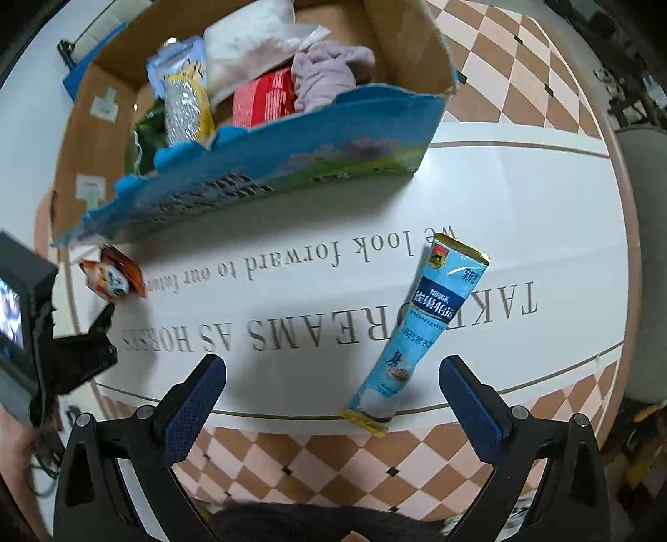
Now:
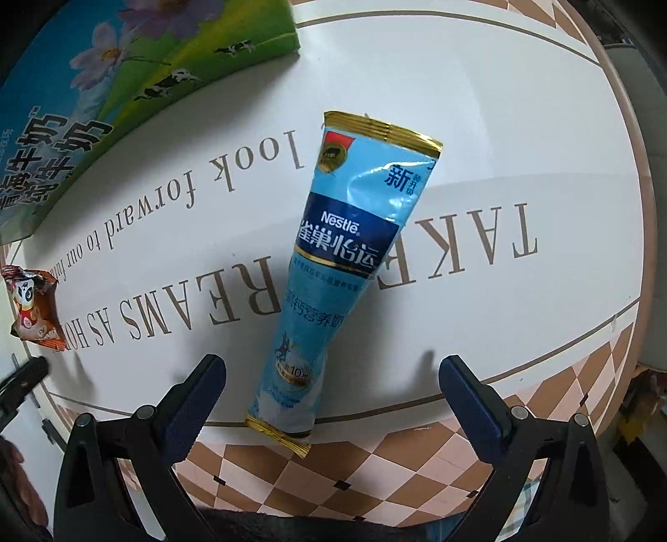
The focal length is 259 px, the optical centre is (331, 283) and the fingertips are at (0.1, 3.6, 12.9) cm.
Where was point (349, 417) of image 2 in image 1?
[415, 411]
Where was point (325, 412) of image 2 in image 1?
[403, 406]
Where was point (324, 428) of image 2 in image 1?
[398, 419]
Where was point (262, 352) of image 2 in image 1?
[370, 364]
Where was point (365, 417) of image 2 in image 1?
[424, 411]
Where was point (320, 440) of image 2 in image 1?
[392, 429]
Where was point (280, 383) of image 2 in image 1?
[388, 381]
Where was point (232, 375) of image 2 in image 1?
[335, 378]
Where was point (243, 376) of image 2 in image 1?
[350, 380]
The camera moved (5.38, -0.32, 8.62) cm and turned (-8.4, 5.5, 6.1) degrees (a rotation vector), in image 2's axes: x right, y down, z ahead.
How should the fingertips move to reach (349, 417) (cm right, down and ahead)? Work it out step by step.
Same point in image 1: (415, 411)
Lens distortion: too large to triangulate
Estimated depth ≈ 14.2 cm
Right of the camera ≈ 1.1 cm
Down from the camera ≈ 8.2 cm
Offset = (right, down, depth) - fingertips = (1.1, 8.2, 14.2) - (0.1, 3.6, 12.9) = (1.0, 4.6, 1.3) cm
Between the fingers? no
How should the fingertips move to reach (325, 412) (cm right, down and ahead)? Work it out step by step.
Same point in image 1: (403, 406)
Lens distortion: too large to triangulate
Estimated depth ≈ 14.2 cm
Right of the camera ≈ -0.4 cm
Down from the camera ≈ 7.8 cm
Offset = (right, down, depth) - fingertips = (-0.4, 7.8, 14.2) - (0.1, 3.6, 12.9) = (-0.5, 4.2, 1.3) cm
Between the fingers? no
